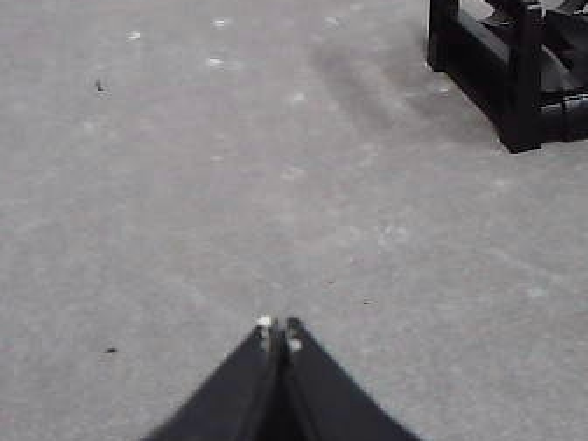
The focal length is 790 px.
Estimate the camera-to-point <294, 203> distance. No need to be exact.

roughly 38 centimetres

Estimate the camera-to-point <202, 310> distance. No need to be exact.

roughly 32 centimetres

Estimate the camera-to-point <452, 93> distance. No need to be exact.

roughly 46 centimetres

